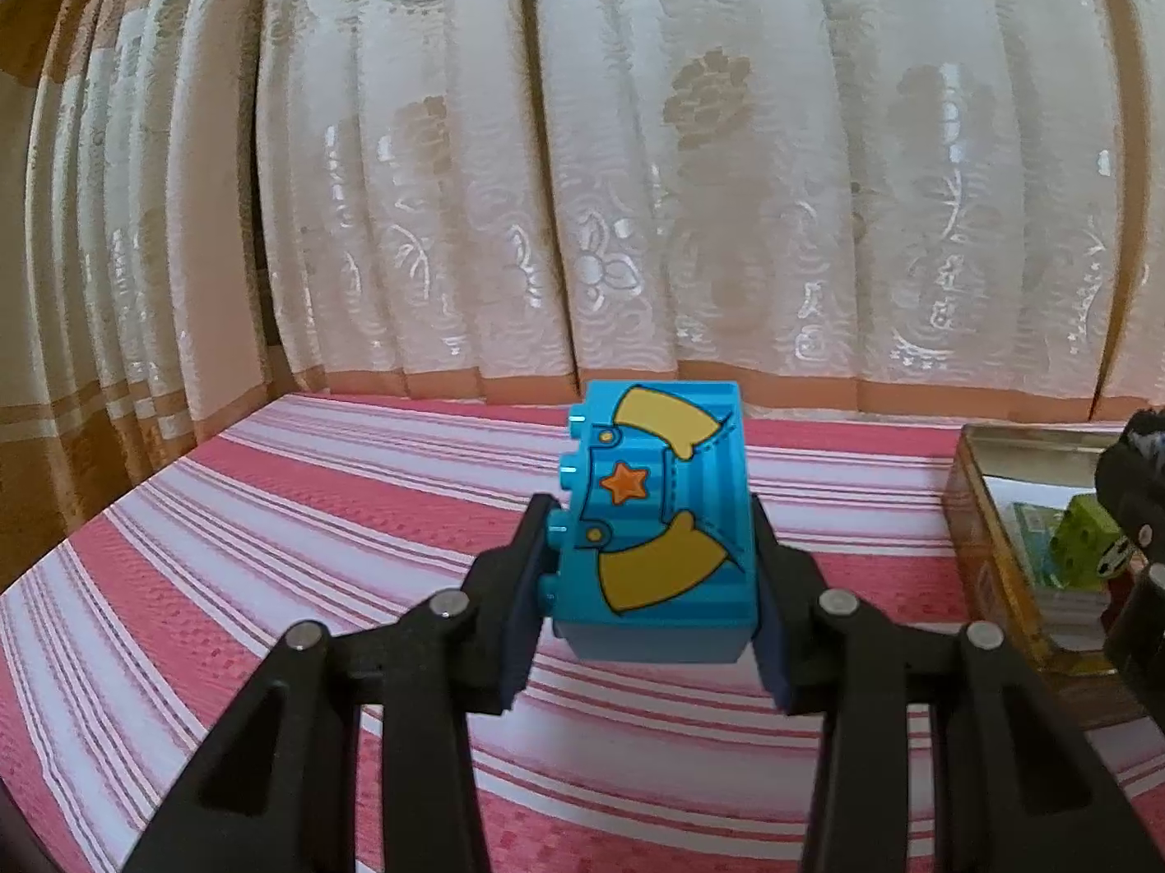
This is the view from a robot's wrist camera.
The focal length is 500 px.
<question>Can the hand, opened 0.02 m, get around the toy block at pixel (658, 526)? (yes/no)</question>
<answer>no</answer>
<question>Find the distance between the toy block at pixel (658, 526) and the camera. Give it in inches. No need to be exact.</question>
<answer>about 4 in</answer>
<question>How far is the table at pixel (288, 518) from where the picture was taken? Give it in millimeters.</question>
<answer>about 282 mm</answer>
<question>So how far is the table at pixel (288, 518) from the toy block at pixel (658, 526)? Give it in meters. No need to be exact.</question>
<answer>about 0.32 m</answer>
